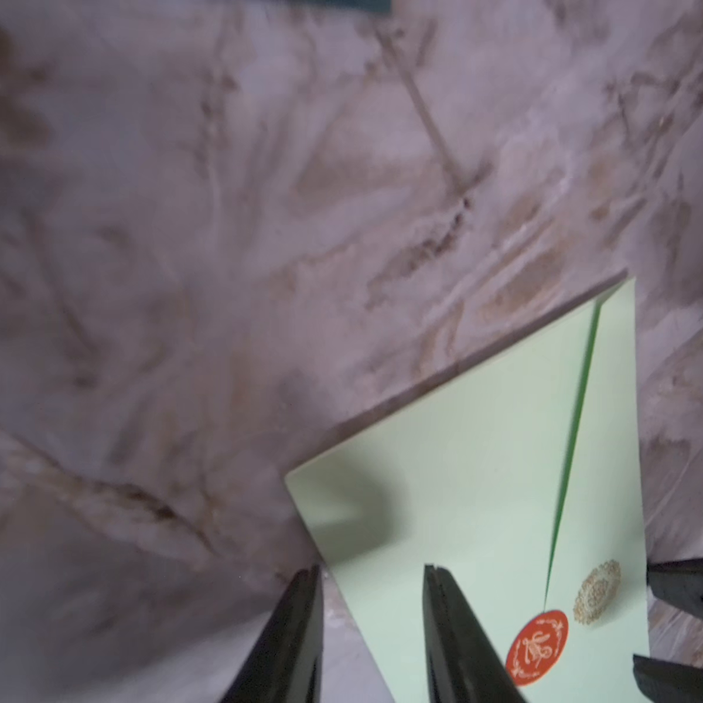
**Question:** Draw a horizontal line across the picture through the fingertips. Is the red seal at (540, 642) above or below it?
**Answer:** below

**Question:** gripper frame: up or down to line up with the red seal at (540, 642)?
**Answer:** down

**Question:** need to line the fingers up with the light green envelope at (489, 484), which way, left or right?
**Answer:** right

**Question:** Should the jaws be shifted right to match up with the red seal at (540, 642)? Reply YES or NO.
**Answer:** YES

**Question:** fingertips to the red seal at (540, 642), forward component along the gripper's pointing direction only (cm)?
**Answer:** 2.5 centimetres

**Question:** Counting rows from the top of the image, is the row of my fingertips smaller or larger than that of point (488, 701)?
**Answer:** smaller

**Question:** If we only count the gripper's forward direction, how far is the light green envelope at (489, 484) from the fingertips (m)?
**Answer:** 0.026 metres

